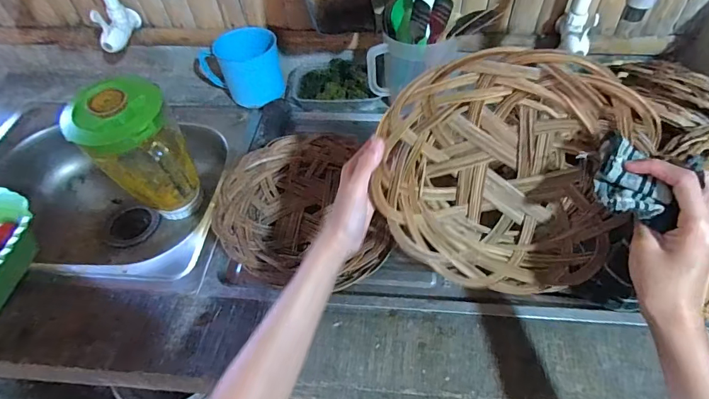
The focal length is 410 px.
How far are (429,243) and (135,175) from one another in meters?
0.541

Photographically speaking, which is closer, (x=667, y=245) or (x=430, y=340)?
(x=667, y=245)

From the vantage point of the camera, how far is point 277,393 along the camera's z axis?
0.351 metres

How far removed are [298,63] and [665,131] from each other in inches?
24.81

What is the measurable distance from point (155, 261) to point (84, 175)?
40.9cm

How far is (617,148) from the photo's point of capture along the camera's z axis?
32.0 centimetres

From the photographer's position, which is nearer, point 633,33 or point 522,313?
point 522,313

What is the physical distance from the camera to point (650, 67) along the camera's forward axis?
555 millimetres

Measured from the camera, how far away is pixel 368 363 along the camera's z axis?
19.33 inches

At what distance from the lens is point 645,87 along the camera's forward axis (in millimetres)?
539

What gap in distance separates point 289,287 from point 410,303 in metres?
0.216

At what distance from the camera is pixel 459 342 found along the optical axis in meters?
0.499

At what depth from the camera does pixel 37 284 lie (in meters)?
0.591

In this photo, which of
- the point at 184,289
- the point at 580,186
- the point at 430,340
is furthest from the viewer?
the point at 184,289

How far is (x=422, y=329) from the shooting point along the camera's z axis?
1.684ft

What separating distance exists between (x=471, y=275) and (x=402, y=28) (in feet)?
1.514

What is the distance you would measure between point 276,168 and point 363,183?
27.4cm

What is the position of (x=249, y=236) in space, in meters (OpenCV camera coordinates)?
(-0.136, 0.048, 0.537)

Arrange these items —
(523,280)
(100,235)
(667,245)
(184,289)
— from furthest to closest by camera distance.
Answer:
(100,235) → (184,289) → (523,280) → (667,245)

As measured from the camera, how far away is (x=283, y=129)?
0.757 m

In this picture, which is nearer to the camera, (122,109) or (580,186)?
(580,186)

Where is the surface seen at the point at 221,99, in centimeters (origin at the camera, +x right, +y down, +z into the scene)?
(-26.6, -20.1, 83.9)

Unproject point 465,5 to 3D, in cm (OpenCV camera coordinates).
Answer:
(19.7, -34.3, 72.4)
